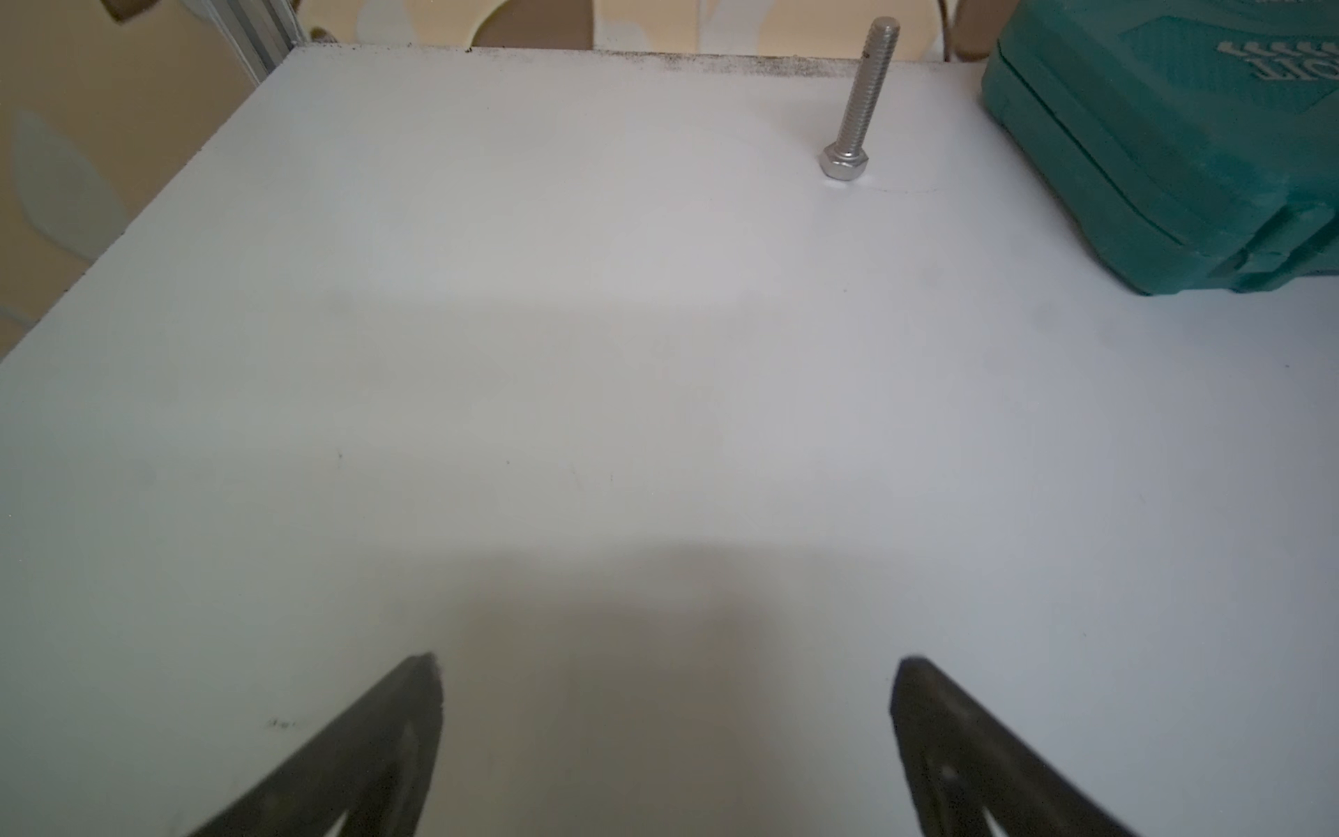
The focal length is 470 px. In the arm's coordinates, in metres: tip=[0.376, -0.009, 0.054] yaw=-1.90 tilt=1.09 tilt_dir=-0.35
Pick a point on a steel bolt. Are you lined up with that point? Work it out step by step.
Steel bolt: at (858, 102)
Spot straight below the gripper: (662, 703)
Gap right in the picture ≈ 0.094 m
Gap up in the picture ≈ 0.237 m
Picture right, in the arm's axes = (cos(yaw), sin(yaw)) = (cos(-1.90), sin(-1.90)) = (-0.323, -0.946)
Picture up, in the arm's axes = (-sin(yaw), cos(yaw)) = (0.946, -0.323)
Move = gap right × picture right + gap up × picture up = 0.094 × (-0.323, -0.946) + 0.237 × (0.946, -0.323) = (0.194, -0.165) m
Target = tip + move = (0.376, -0.009) + (0.194, -0.165) = (0.570, -0.174) m
Distance to move = √(0.194² + (-0.165)²) = 0.255 m
Lined up (within 0.02 m)? 0.255 ≥ 0.02, so no
